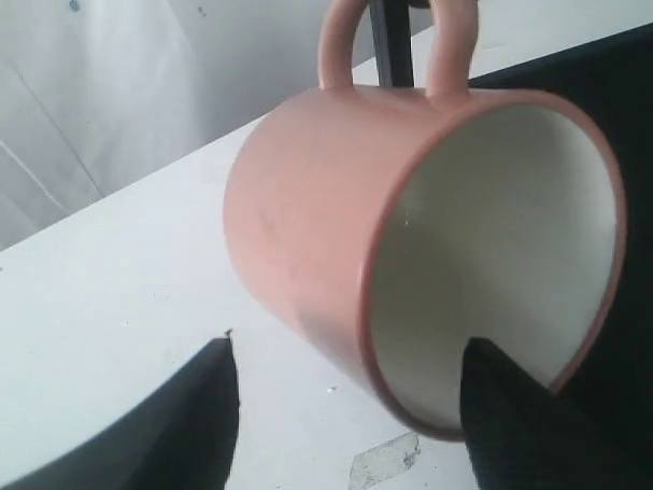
<question>Determine whether the pale scrap lies to the left or right of the gripper fingers in image coordinates. Return JSON.</question>
<answer>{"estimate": "right"}</answer>
<question>camera-relative depth of the pale scrap versus the mug: closer or farther? Return JSON.</question>
<answer>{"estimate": "farther"}</answer>
<question>For moving the pale scrap to the mug, state the direction in the image: up or down. Return JSON.</question>
<answer>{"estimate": "up"}</answer>
